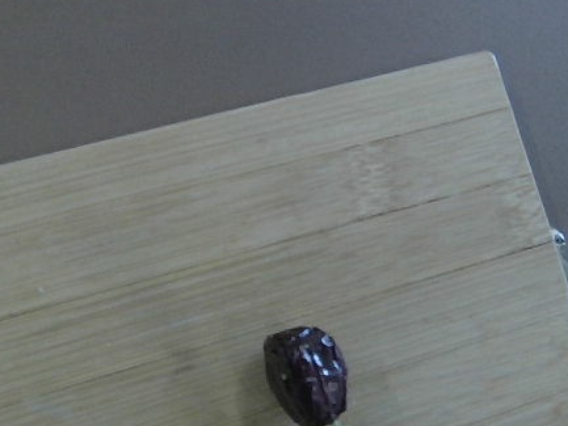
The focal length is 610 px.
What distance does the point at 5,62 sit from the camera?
0.634ft

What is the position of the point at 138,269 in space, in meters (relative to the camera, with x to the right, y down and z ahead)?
(-0.042, 0.016, 0.179)

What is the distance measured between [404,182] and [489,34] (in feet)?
0.228

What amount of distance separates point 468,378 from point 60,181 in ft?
0.446

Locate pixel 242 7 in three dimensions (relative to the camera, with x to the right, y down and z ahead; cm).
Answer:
(-1.4, -6.9, 20.6)

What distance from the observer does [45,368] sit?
6.81 inches

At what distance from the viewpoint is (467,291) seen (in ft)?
0.622

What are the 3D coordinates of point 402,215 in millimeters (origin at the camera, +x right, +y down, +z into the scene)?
(37, 1, 189)

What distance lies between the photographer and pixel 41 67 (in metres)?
0.194

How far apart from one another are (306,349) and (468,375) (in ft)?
0.192

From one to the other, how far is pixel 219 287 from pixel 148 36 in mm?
86

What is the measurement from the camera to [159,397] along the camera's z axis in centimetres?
17.6

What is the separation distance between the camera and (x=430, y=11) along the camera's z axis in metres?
0.214

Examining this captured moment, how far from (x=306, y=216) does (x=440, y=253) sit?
4.4cm

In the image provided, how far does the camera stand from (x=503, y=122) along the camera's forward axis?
0.198m

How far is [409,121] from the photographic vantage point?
7.65 inches

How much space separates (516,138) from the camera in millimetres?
198

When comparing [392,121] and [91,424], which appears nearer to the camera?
[91,424]

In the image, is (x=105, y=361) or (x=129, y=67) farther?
(x=129, y=67)

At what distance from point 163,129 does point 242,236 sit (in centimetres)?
4.0
